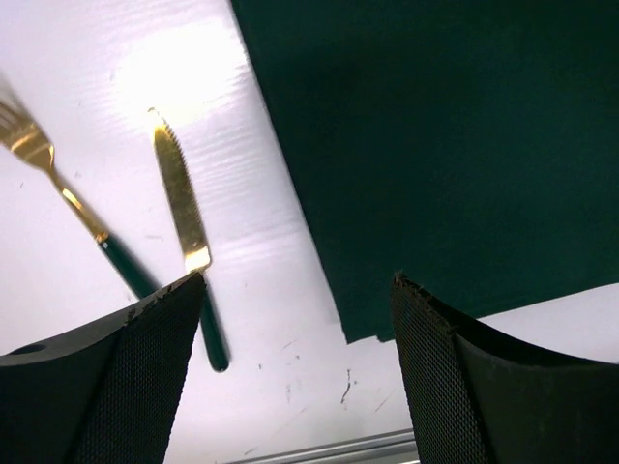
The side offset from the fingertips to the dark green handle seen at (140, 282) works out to 0.110 m to the left.
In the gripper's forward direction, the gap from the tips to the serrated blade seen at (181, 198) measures 0.085 m.
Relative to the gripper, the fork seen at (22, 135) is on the left.
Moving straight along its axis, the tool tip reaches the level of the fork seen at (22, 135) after 0.098 m.
